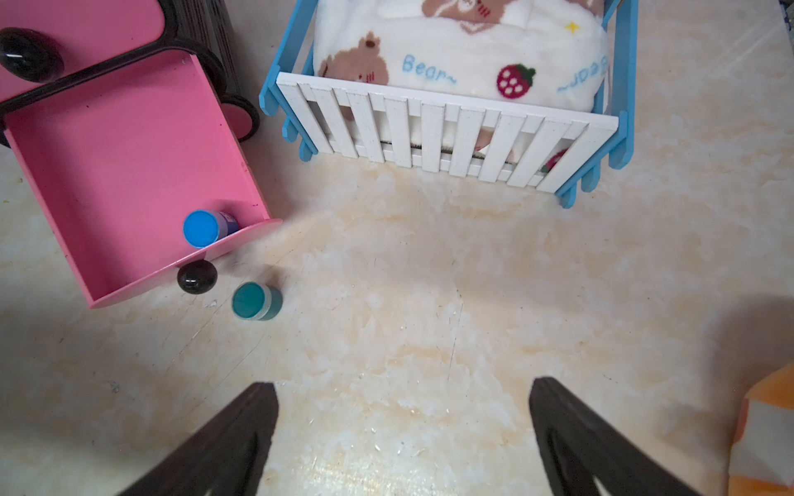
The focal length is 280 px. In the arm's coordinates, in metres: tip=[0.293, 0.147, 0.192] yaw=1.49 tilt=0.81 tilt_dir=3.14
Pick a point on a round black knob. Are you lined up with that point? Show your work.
Round black knob: at (197, 277)
Spot straight below the gripper: (414, 369)
Error right in the picture ≈ -0.198 m
Error up in the picture ≈ 0.072 m
Picture right, in the arm's axes = (cos(yaw), sin(yaw)) = (cos(1.49), sin(1.49)) = (0.081, 0.997)
Picture up, in the arm's axes = (-sin(yaw), cos(yaw)) = (-0.997, 0.081)
Move = error right × picture right + error up × picture up = -0.198 × (0.081, 0.997) + 0.072 × (-0.997, 0.081) = (-0.088, -0.192) m
Target = tip + move = (0.293, 0.147) + (-0.088, -0.192) = (0.205, -0.045) m
Length of the move = √((-0.088)² + (-0.192)²) = 0.211 m
Lined up (within 0.02 m)? 0.211 ≥ 0.02, so no
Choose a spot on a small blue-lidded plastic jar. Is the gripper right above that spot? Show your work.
Small blue-lidded plastic jar: at (208, 226)
Spot straight below the gripper: (414, 369)
Error right in the picture ≈ -0.184 m
Error up in the picture ≈ 0.113 m
Picture right, in the arm's axes = (cos(yaw), sin(yaw)) = (cos(1.49), sin(1.49)) = (0.081, 0.997)
Picture up, in the arm's axes = (-sin(yaw), cos(yaw)) = (-0.997, 0.081)
Move = error right × picture right + error up × picture up = -0.184 × (0.081, 0.997) + 0.113 × (-0.997, 0.081) = (-0.128, -0.174) m
Target = tip + move = (0.293, 0.147) + (-0.128, -0.174) = (0.165, -0.027) m
Length of the move = √((-0.128)² + (-0.174)²) = 0.216 m
Lined up (within 0.02 m)? 0.216 ≥ 0.02, so no
